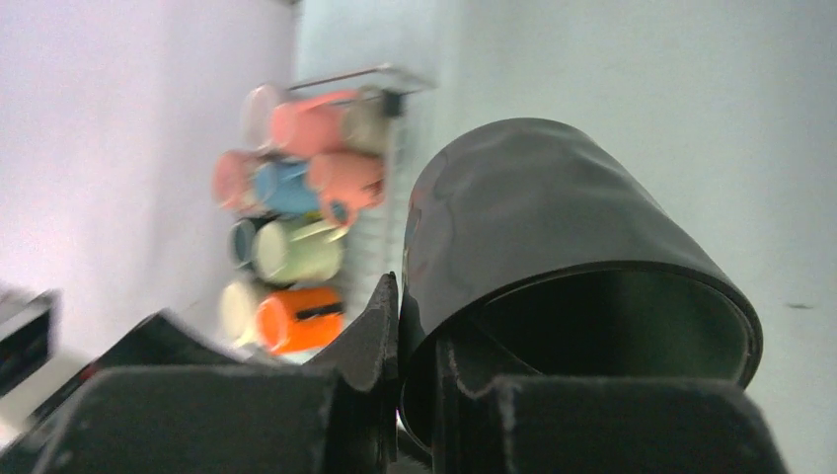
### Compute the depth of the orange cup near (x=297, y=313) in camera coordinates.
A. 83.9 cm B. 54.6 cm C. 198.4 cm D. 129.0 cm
B. 54.6 cm

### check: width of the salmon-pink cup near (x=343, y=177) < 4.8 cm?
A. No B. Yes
A. No

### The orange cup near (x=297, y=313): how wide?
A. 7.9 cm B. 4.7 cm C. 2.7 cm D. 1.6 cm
A. 7.9 cm

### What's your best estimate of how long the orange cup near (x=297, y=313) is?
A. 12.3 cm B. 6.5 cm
A. 12.3 cm

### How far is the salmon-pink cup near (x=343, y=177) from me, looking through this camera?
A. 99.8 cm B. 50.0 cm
B. 50.0 cm

